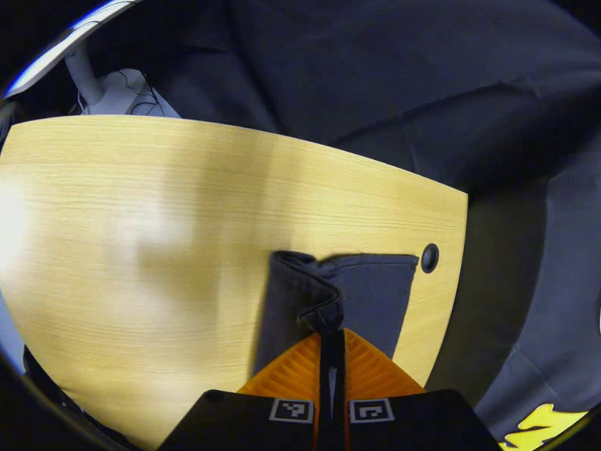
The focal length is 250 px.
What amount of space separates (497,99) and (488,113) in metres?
0.04

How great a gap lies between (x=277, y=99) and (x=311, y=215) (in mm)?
545

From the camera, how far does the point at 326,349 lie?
112 millimetres

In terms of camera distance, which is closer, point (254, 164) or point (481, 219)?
point (254, 164)

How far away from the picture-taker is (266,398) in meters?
0.07

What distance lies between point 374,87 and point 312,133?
26.5cm

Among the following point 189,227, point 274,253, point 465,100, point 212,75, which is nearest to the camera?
point 189,227

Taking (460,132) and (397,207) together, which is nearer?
(397,207)

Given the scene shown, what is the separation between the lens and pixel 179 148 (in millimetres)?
187

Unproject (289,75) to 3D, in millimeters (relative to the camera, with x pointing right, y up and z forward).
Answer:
(-45, 436, 515)

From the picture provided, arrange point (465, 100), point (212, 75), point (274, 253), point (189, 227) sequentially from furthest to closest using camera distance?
1. point (212, 75)
2. point (465, 100)
3. point (274, 253)
4. point (189, 227)

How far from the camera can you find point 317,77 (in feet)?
1.60

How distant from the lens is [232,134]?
20.8cm

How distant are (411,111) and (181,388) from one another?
68.9 cm

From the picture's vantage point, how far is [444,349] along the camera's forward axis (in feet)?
1.38

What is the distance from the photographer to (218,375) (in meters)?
0.21

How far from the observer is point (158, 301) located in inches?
7.37

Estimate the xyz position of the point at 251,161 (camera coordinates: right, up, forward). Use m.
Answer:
(-0.047, 0.067, 0.218)

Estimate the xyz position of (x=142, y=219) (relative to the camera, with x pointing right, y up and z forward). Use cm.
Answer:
(-13.8, 0.7, 17.9)

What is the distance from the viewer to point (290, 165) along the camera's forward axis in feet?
0.78

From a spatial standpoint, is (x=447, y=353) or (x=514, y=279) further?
(x=447, y=353)

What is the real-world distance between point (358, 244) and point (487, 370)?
16.61 inches

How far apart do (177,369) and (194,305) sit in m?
0.09
